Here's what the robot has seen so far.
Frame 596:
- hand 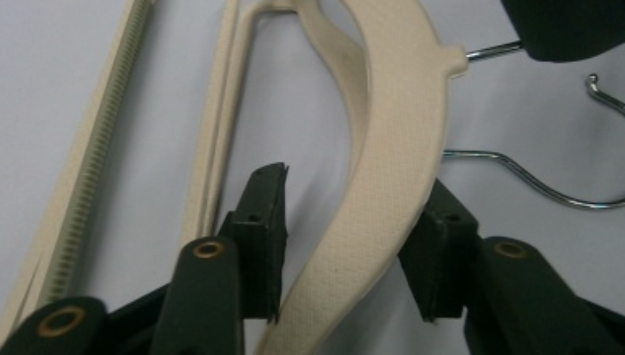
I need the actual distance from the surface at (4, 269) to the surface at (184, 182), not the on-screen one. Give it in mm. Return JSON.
{"answer_mm": 71}
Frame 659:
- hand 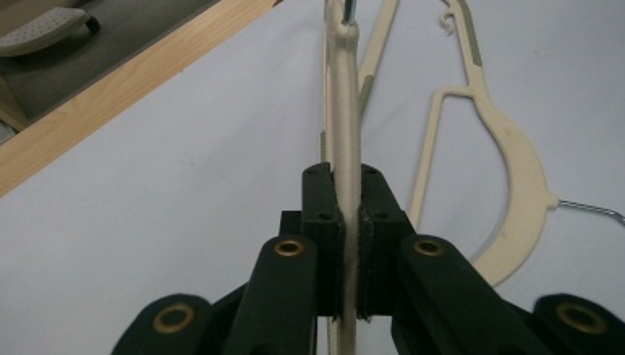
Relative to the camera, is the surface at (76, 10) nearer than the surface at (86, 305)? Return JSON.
{"answer": false}
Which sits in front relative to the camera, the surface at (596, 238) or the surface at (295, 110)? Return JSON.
{"answer": "surface at (596, 238)"}
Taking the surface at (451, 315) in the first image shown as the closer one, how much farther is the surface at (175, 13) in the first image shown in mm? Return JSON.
{"answer_mm": 91}
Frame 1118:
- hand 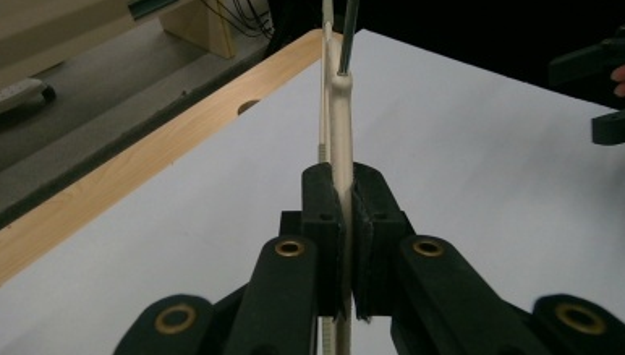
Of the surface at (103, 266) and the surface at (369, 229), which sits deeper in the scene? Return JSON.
{"answer": "surface at (103, 266)"}
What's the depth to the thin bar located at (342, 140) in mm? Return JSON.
{"answer_mm": 97}
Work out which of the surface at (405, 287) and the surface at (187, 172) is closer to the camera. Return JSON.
{"answer": "surface at (405, 287)"}
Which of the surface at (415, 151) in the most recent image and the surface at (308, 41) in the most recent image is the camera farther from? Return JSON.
{"answer": "surface at (308, 41) in the most recent image"}
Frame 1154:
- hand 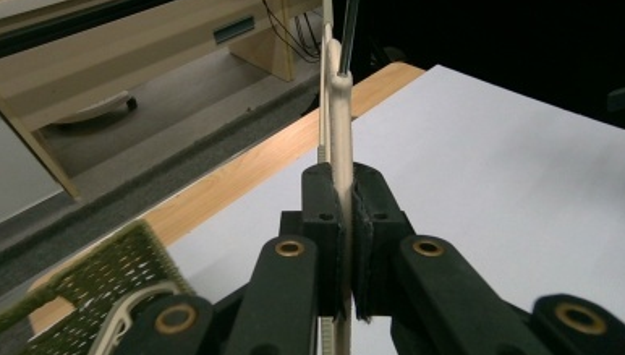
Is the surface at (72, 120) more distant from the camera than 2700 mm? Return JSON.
{"answer": false}
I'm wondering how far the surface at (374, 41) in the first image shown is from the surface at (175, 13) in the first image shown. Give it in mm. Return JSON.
{"answer_mm": 118}
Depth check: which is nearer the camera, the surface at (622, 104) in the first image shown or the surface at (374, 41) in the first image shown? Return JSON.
{"answer": "surface at (374, 41) in the first image shown"}
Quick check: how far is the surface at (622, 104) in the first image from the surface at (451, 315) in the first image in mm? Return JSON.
{"answer_mm": 108}
